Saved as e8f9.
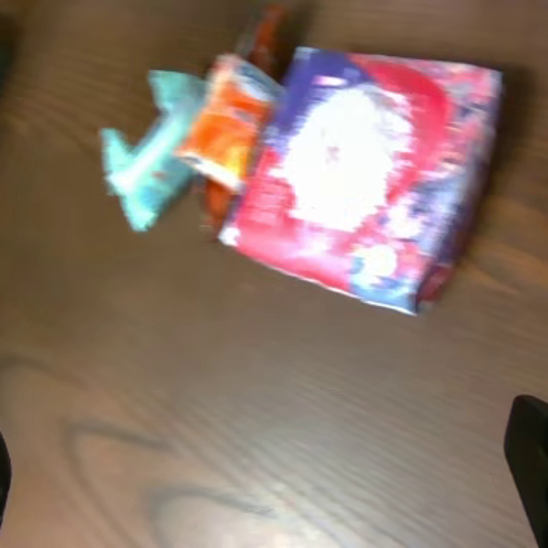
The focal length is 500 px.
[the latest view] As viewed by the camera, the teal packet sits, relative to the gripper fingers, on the left.
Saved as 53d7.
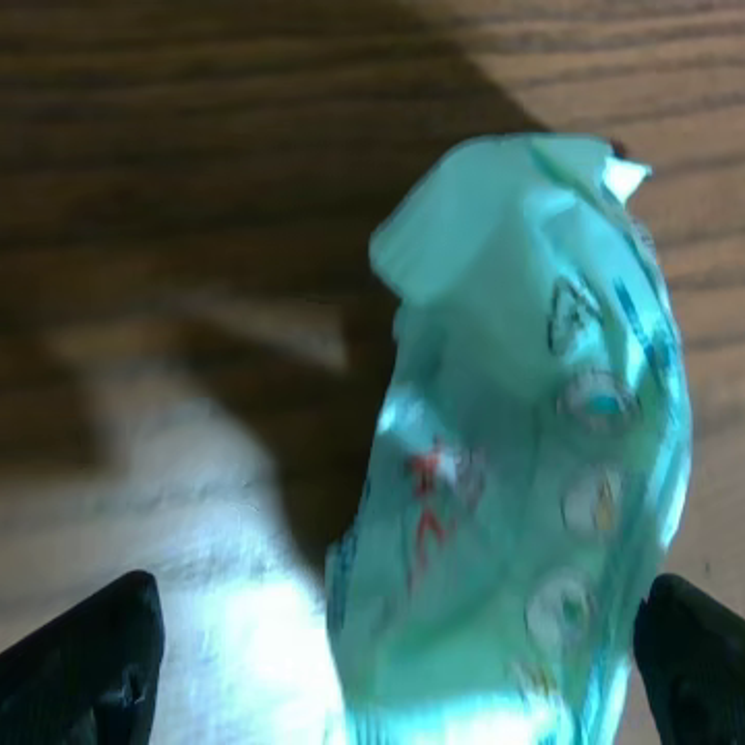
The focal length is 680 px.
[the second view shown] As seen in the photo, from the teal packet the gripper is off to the left.
